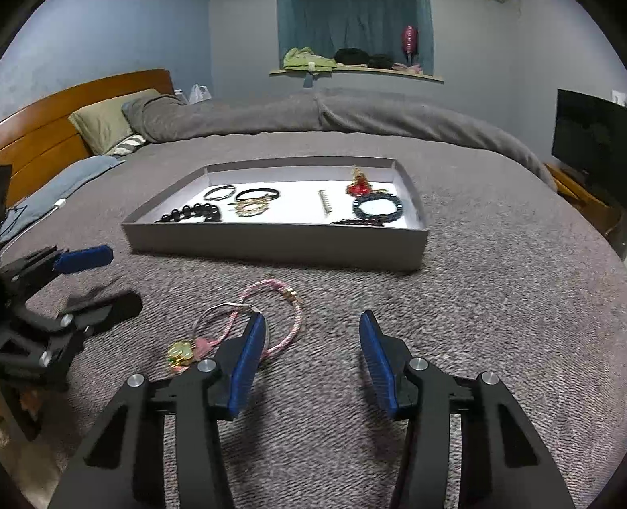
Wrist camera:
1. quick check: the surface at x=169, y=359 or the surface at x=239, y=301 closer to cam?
the surface at x=169, y=359
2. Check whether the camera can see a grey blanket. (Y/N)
Y
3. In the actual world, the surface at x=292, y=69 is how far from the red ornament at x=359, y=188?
2.253 metres
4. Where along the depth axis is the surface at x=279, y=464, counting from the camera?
0.089 metres
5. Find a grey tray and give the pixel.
x=273, y=242
